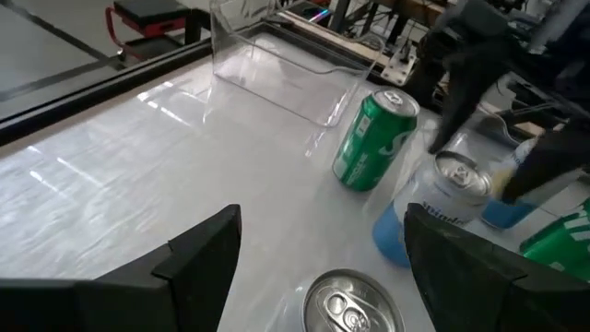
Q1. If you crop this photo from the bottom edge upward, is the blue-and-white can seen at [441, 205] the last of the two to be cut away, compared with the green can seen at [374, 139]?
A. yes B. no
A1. B. no

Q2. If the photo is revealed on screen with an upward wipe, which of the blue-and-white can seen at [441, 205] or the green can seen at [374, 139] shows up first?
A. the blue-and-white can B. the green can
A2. A. the blue-and-white can

